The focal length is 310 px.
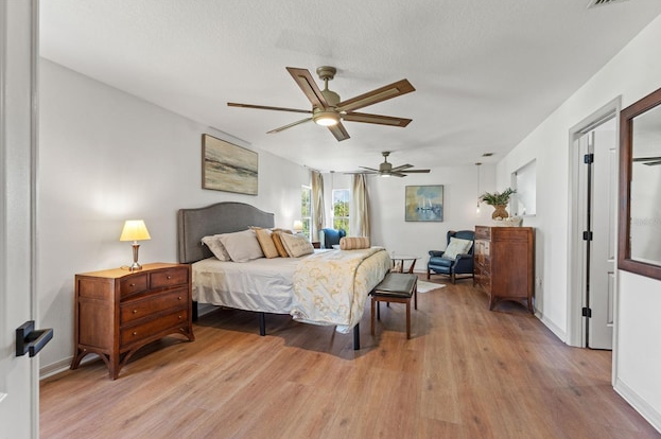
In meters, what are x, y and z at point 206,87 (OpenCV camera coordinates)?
(-1.16, -1.24, 2.90)

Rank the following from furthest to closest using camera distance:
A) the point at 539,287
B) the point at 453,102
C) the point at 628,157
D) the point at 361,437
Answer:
1. the point at 539,287
2. the point at 453,102
3. the point at 628,157
4. the point at 361,437

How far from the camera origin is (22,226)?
0.67 meters

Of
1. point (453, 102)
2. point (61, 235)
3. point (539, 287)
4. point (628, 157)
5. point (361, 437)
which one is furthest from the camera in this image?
point (539, 287)

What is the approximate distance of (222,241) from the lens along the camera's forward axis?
12.3ft

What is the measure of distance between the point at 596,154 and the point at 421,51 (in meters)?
2.09

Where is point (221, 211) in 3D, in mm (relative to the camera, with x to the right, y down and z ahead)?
(-1516, -108, 4279)

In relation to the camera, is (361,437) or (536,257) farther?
(536,257)

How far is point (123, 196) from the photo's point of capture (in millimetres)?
3017

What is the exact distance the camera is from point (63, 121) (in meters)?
2.52

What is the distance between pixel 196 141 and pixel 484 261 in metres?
4.60

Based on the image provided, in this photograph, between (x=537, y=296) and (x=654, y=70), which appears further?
(x=537, y=296)

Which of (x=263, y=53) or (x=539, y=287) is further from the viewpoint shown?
(x=539, y=287)

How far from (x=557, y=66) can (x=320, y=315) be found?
2914mm

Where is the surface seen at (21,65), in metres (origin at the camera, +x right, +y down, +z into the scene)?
(-0.65, -0.33, 0.66)

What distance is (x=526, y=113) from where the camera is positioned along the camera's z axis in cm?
353

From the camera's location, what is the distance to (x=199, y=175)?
3994mm

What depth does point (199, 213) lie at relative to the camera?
3902 millimetres

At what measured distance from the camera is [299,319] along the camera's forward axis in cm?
308

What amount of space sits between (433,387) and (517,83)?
8.76ft

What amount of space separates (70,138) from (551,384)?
4276 mm

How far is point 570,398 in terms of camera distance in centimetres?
212

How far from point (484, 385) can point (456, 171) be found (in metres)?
5.66
